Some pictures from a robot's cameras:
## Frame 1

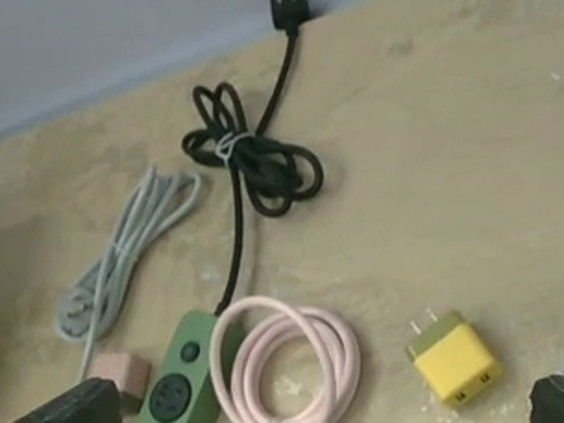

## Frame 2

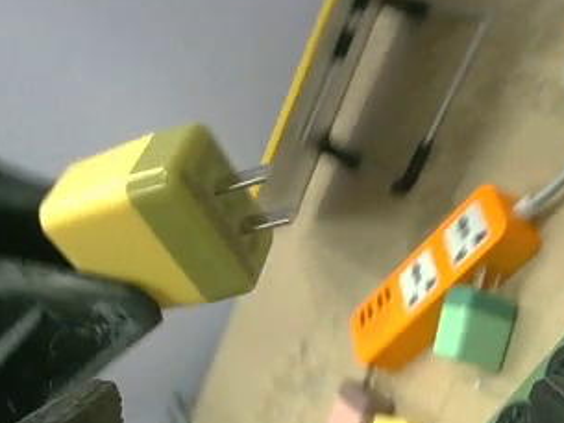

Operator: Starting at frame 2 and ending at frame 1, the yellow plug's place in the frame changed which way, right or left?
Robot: right
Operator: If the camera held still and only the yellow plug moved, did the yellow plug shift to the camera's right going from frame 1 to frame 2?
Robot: no
